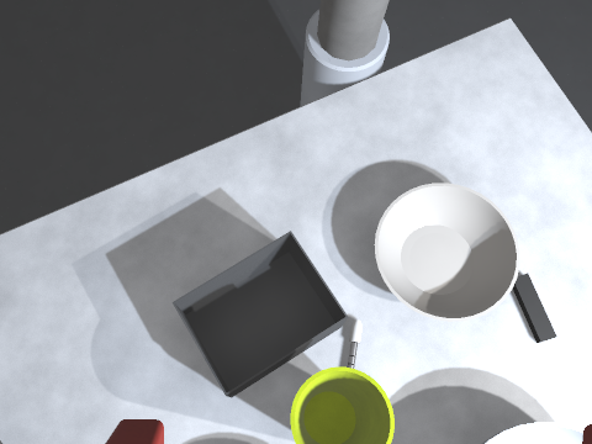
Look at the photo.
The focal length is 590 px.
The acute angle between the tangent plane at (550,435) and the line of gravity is 25 deg.
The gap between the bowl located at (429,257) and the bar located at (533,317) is 1.8 centimeters.
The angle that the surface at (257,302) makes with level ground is 0 deg.
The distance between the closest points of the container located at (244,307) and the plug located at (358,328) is 0.9 centimeters.
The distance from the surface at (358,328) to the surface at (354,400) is 6.5 centimeters.
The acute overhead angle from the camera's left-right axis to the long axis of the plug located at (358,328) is 80 deg.
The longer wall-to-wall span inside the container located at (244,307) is 11.6 centimeters.
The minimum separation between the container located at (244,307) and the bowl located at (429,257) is 5.0 centimeters.
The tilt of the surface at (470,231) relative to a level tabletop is 39 deg.
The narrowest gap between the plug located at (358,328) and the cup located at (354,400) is 1.5 centimeters.
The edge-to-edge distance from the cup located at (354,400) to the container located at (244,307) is 2.9 centimeters.
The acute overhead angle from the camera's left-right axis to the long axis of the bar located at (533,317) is 72 deg.
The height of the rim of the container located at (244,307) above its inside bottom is 6.4 centimeters.
